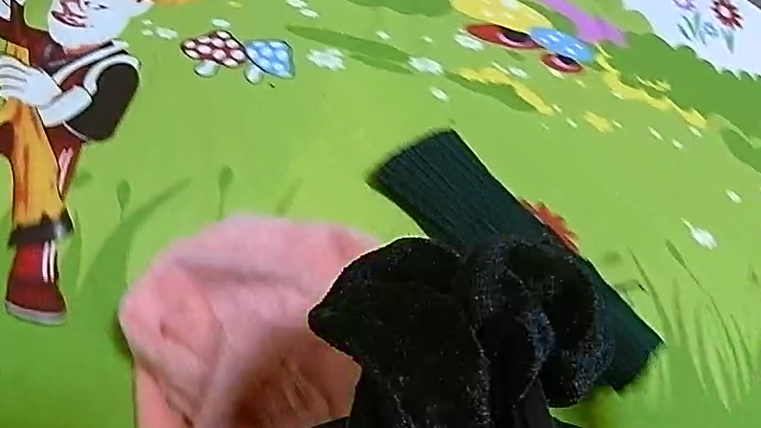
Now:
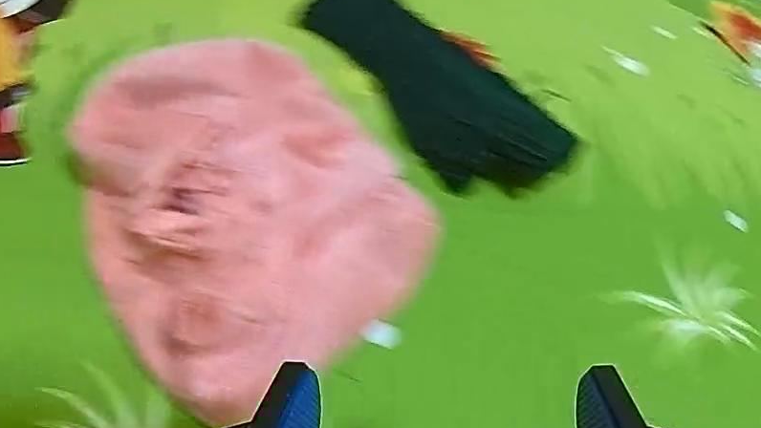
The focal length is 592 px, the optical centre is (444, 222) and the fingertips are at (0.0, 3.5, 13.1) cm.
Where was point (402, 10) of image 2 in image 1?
[483, 175]
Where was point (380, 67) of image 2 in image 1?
[462, 246]
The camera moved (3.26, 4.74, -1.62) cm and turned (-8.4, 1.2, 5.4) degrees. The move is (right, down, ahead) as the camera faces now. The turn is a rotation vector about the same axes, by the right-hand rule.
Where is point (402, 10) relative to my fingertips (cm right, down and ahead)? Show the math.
Same point in image 1: (483, 175)
Lens distortion: too large to triangulate
Depth ≈ 30.3 cm
Right of the camera ≈ -2.3 cm
Down from the camera ≈ -11.3 cm
From the fingertips = (right, down, depth) - fingertips = (-2.3, -11.3, 30.3) - (0.0, 3.5, 13.1) = (-2.3, -14.8, 17.2) cm
Between the fingers? no
